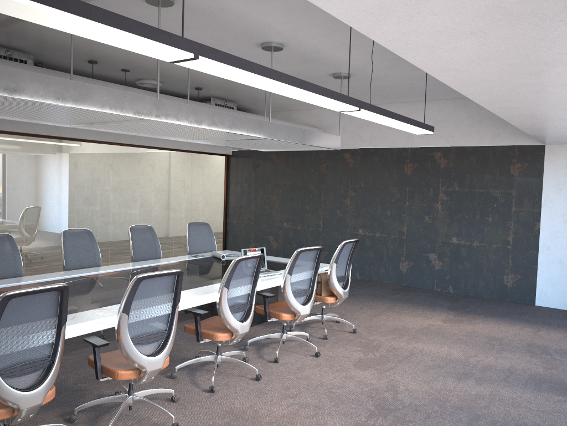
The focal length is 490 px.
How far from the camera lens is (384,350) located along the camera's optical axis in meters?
5.38

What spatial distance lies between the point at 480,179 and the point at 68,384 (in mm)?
6854

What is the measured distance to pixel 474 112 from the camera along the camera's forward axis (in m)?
8.29

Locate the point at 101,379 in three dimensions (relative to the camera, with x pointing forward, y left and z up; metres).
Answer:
(3.45, 1.28, -1.17)

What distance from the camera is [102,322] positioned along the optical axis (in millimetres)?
3610

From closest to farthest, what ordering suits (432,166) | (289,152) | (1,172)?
(1,172), (432,166), (289,152)

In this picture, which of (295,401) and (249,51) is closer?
(295,401)

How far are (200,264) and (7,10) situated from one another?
4.38m

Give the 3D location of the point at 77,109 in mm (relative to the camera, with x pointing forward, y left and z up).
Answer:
(3906, 1641, 822)

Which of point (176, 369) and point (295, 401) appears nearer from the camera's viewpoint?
point (295, 401)

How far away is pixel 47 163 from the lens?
26.2 ft

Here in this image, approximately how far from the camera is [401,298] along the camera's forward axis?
798 cm

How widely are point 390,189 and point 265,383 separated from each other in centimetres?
562

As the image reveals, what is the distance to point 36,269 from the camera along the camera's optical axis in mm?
7934

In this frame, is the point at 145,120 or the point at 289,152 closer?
the point at 145,120

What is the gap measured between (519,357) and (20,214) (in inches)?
285

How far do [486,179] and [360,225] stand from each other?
8.10 feet

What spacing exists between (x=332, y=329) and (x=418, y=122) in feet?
8.86

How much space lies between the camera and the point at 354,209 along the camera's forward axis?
963cm

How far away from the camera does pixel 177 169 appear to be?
33.7 feet

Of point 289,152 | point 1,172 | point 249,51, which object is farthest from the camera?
point 289,152

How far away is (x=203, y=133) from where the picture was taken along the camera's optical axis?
5.52 m

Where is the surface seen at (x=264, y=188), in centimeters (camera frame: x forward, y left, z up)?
(1090, 41, 55)
